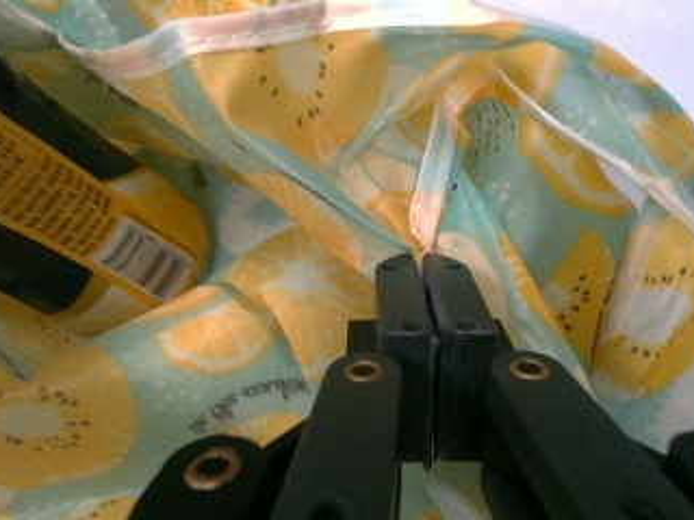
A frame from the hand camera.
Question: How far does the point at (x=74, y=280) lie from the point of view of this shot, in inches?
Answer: 5 inches

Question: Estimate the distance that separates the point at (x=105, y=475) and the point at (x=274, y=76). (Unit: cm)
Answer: 11 centimetres

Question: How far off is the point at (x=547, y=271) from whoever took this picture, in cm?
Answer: 11 centimetres

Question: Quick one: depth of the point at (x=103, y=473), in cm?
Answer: 13 centimetres

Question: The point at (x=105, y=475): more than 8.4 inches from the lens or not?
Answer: no

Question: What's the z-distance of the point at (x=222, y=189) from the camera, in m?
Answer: 0.18 metres

